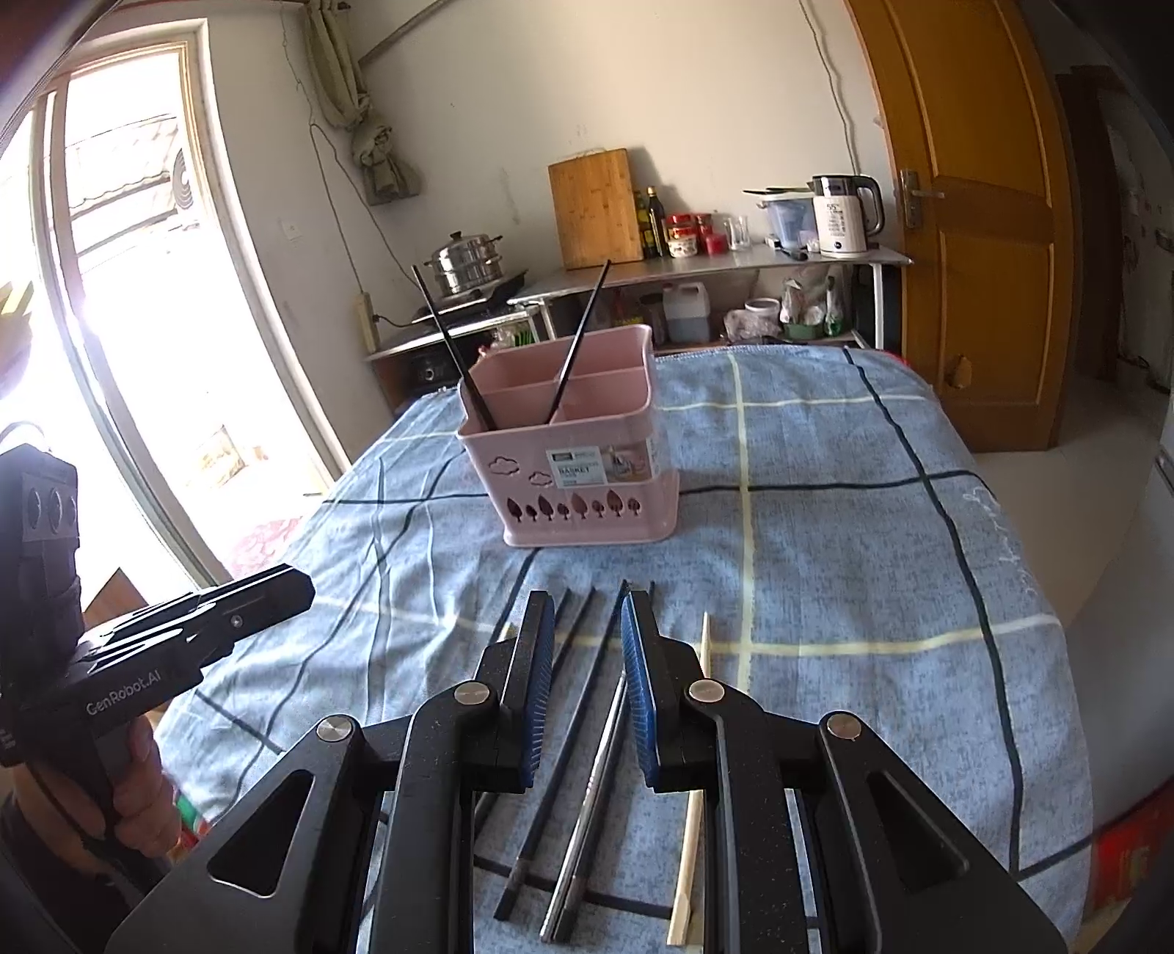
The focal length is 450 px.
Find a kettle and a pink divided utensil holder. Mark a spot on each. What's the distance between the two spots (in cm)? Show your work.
Kettle: pixel (845, 236), depth ≈ 90.8 cm
Pink divided utensil holder: pixel (593, 475), depth ≈ 32.1 cm
Offset across the image ≈ 95.8 cm
Depth offset = 90.8 - 32.1 = 58.7 cm
Straight-line distance = sqrt(offset across the image^2 + depth offset^2) = sqrt(95.8^2 + 58.7^2) = 112.4 cm
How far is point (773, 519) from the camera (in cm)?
32.2
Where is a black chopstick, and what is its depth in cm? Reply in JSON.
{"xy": [475, 392], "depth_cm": 34.8}
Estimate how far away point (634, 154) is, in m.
1.279
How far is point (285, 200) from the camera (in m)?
1.057
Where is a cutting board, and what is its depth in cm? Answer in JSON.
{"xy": [596, 223], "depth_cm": 142.3}
